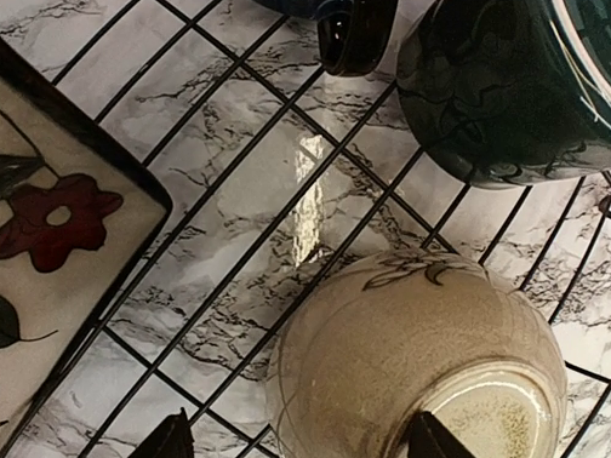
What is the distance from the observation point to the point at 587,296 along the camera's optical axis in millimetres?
206

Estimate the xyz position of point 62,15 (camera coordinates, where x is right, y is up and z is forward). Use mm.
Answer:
(-119, 105, 157)

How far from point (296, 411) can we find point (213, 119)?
0.402 ft

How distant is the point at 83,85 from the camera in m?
0.160

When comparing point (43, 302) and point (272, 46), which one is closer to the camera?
point (43, 302)

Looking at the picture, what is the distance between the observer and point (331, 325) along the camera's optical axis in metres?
0.122

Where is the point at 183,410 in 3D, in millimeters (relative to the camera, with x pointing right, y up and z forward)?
(-54, -82, 166)

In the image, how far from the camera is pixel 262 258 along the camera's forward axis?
0.174 meters

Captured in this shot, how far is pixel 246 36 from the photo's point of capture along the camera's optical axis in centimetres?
17.3

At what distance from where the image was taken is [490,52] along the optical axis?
0.330 ft

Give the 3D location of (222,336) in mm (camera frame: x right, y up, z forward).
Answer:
(-36, -47, 171)

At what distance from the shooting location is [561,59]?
81 mm

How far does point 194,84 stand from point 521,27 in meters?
0.134

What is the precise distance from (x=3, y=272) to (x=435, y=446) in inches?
5.06

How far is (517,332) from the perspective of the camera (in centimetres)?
10.3

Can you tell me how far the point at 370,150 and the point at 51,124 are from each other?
13.5cm

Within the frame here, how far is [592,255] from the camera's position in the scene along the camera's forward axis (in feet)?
0.678

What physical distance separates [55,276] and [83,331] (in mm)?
29

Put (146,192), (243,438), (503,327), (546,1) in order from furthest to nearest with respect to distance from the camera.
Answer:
(243,438)
(146,192)
(503,327)
(546,1)

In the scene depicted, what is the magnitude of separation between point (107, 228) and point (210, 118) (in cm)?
7.0

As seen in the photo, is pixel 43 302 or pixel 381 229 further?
pixel 381 229

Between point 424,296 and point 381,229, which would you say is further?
point 381,229

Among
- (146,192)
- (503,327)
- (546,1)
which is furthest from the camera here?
(146,192)
